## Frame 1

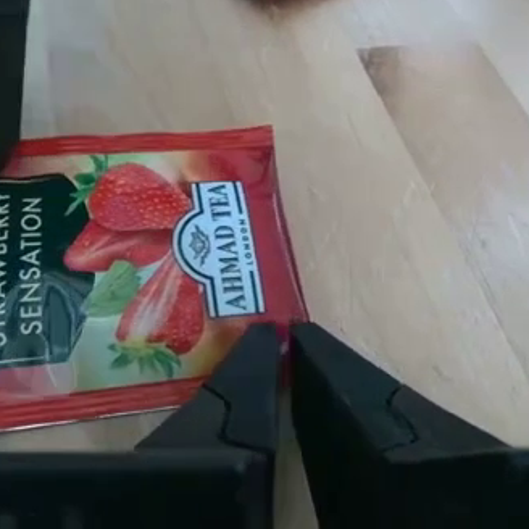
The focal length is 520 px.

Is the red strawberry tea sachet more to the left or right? left
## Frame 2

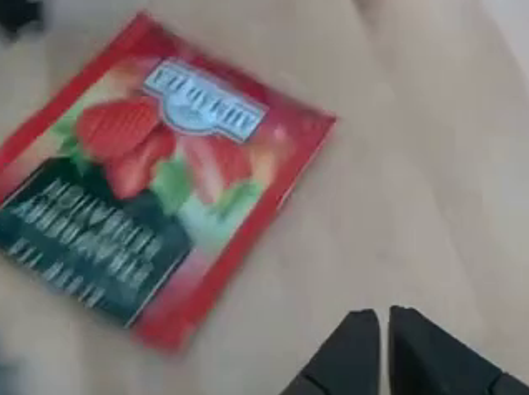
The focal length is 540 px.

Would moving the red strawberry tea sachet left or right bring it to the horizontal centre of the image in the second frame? right
